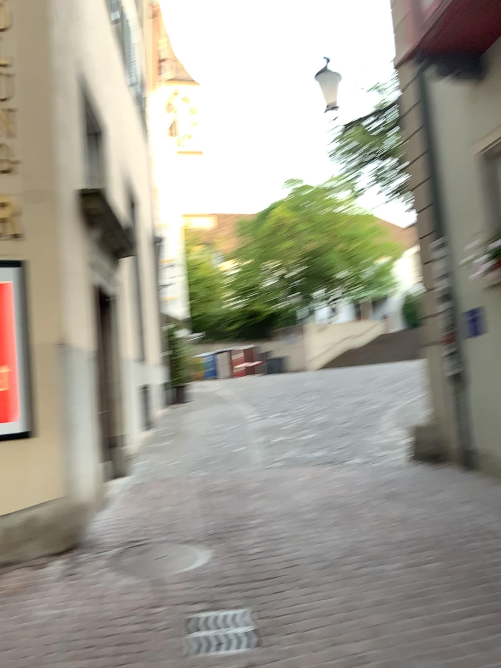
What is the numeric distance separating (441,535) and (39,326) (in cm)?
361

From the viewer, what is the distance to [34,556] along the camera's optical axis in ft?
14.2

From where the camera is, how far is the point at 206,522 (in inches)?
195

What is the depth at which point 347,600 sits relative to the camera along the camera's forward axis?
3.38 meters

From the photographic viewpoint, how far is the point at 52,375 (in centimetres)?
472

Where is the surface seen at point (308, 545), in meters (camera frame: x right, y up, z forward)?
(0.43, -1.63, 4.27)

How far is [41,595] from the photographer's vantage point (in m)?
3.70

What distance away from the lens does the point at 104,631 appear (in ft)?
10.5

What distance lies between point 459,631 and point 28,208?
438cm

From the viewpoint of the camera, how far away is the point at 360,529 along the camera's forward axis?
4.48 metres

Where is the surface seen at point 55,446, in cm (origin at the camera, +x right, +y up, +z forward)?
(-166, -96, 473)

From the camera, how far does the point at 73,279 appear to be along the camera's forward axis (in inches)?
190

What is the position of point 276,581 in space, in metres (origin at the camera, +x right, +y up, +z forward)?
(0.17, -1.66, 3.73)

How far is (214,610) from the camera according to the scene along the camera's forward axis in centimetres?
341
